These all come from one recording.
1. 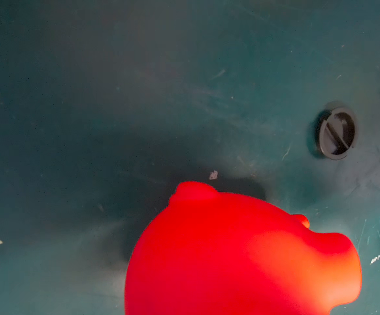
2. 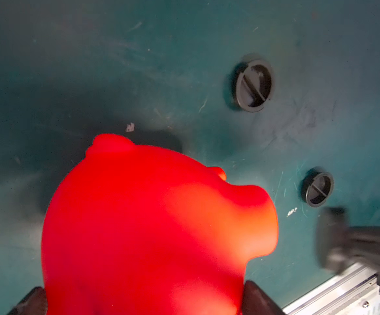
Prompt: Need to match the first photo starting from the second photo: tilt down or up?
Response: up

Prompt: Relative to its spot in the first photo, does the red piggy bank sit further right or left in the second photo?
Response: left

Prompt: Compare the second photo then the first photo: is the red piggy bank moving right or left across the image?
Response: right

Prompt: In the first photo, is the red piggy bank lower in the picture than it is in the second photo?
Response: yes

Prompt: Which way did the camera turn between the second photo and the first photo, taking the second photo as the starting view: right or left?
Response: left

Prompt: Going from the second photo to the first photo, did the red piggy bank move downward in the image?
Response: yes

